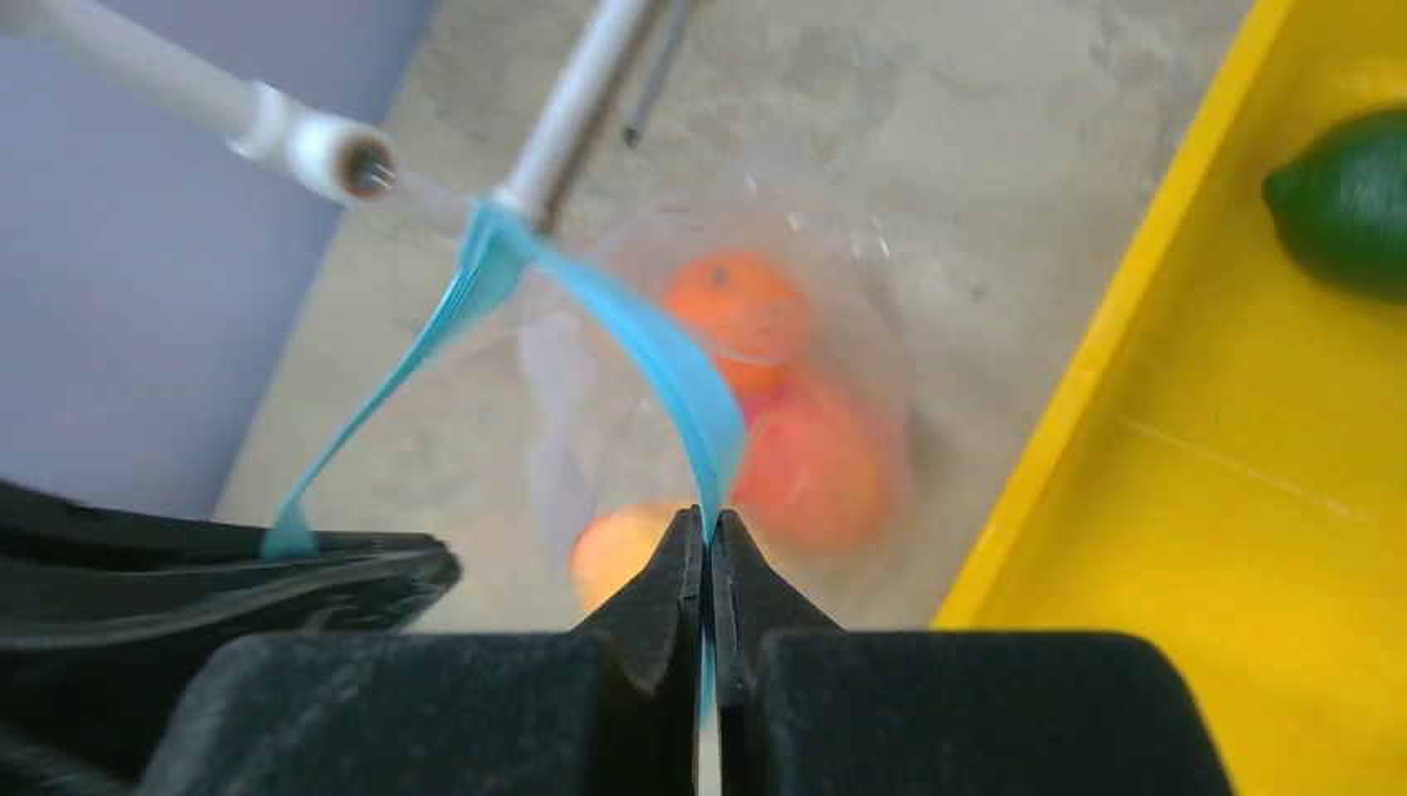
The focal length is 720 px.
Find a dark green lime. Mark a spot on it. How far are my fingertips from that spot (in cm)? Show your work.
Where the fingertips would meet: pixel (707, 536), depth ≈ 14.8 cm
Dark green lime: pixel (1354, 199), depth ≈ 23.8 cm
Forward = object depth - fingertip depth = 23.8 - 14.8 = 9.0 cm
Right of the fingertips ≈ 21.6 cm
Down from the fingertips ≈ -9.6 cm
Straight-line distance = √(forward² + right² + down²) = √(9.0² + 21.6² + (-9.6)²) = 25.3 cm
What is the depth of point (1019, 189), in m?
0.338
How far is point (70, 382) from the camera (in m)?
0.478
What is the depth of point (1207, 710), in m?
0.271
